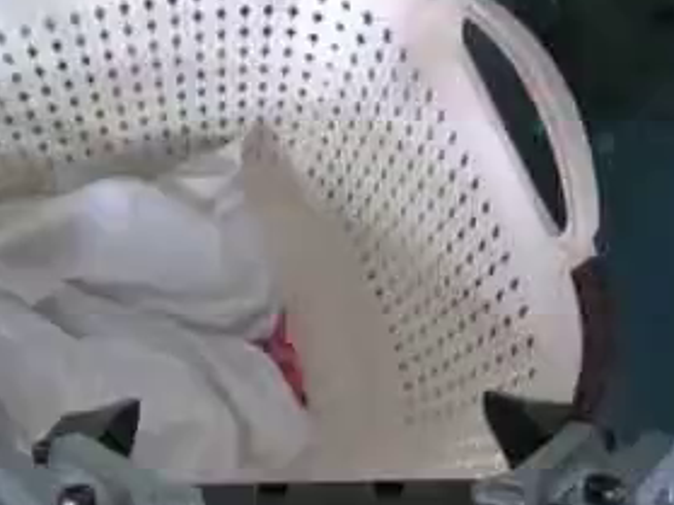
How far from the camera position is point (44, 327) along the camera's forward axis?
43.7cm

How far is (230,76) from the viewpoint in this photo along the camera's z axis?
460 millimetres

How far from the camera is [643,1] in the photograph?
51.9 cm

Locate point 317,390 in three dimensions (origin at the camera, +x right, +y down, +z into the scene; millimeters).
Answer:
(-13, 82, 481)

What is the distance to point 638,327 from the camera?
0.55 meters

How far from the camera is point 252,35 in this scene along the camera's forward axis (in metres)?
0.43

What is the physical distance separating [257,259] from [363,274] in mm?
65

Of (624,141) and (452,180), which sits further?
(624,141)

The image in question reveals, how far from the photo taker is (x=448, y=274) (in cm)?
41.2

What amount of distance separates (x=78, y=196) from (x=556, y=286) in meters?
0.27

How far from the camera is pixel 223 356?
0.46 m

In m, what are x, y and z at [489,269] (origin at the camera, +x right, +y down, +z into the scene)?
(0.070, 0.008, 0.378)

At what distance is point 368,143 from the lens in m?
0.45

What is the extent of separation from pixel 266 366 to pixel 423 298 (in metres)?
0.10

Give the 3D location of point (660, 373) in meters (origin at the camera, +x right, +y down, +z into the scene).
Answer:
(0.209, 0.078, 0.534)

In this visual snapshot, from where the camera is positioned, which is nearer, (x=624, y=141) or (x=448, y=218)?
(x=448, y=218)

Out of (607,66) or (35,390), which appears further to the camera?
(607,66)

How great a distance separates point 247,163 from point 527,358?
0.752 feet

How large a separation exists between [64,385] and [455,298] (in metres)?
0.22

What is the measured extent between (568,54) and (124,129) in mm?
330

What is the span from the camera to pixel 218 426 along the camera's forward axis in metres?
0.45
